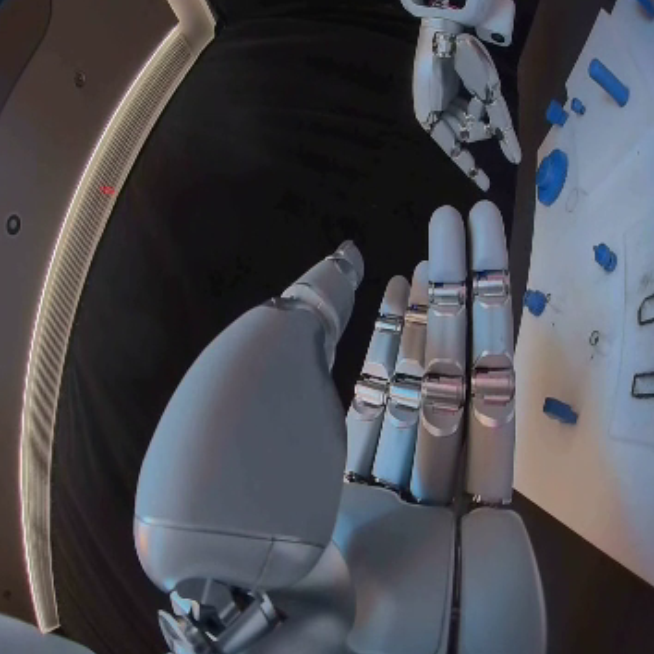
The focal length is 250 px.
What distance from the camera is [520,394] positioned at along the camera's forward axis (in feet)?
0.715

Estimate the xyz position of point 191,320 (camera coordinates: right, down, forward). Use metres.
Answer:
(-0.398, -0.017, 0.672)

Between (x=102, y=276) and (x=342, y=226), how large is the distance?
3.332ft

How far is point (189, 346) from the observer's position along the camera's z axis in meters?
0.657

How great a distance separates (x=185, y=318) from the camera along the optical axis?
67.6 centimetres

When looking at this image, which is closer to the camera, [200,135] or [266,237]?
[266,237]

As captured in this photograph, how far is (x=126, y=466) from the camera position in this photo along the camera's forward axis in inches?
24.09

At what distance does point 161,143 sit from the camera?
3.018ft

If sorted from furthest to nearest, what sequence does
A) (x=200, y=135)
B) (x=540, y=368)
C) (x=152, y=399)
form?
(x=200, y=135)
(x=152, y=399)
(x=540, y=368)

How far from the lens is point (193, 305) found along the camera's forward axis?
2.232 feet

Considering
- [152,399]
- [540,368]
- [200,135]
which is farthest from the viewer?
[200,135]

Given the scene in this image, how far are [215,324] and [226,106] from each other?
797 mm

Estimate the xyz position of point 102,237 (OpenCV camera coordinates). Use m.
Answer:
(-1.056, -0.348, 0.869)

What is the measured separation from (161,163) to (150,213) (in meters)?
0.228

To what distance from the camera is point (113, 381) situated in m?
0.684

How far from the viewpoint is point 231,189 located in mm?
745

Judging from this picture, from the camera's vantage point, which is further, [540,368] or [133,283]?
[133,283]

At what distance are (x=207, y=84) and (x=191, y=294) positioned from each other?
97.9 centimetres

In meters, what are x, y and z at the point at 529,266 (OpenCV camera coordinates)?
(0.253, -0.062, 0.250)

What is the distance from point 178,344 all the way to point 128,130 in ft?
3.512

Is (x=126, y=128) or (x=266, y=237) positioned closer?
(x=266, y=237)

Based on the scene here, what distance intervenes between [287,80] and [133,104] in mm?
875

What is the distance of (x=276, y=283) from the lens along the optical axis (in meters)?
0.646
